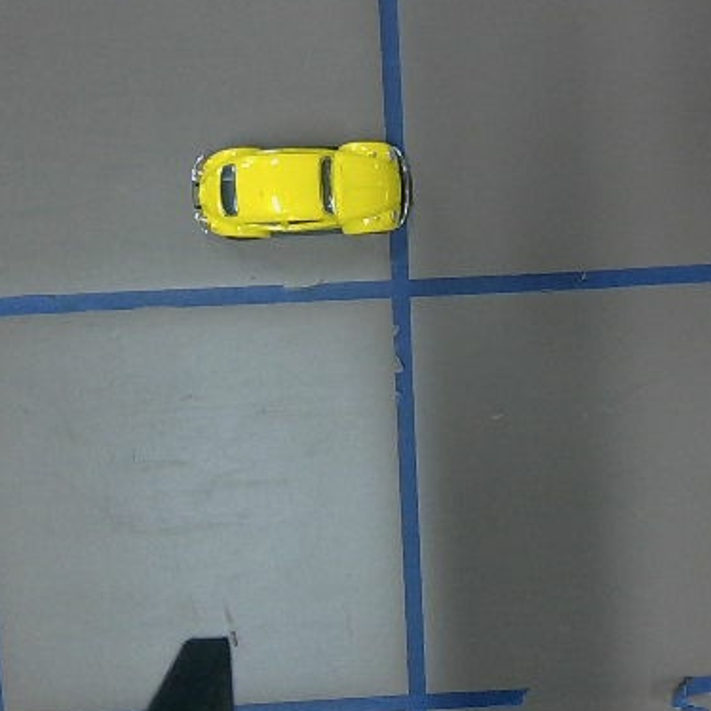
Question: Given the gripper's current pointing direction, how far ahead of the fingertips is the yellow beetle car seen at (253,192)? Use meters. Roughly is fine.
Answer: 0.29

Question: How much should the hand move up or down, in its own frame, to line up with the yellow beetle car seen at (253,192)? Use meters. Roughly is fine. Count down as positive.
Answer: -0.10

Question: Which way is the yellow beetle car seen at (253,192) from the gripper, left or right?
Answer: left

